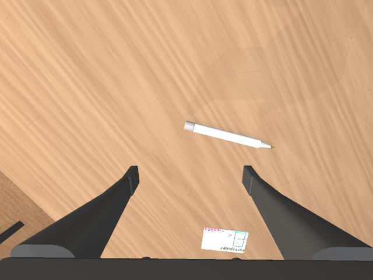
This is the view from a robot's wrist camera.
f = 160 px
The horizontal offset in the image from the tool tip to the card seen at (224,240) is 6.9 cm to the right.
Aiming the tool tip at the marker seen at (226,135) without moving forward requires 5.4 cm to the right and 0.7 cm up.
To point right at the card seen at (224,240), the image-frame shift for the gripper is down.
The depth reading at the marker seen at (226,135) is 24.4 cm.
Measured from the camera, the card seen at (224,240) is 31.8 cm away.
